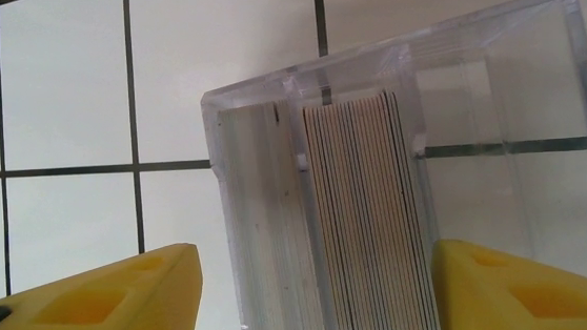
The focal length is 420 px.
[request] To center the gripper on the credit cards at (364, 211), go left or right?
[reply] Right
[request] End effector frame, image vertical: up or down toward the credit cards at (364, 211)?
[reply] Up
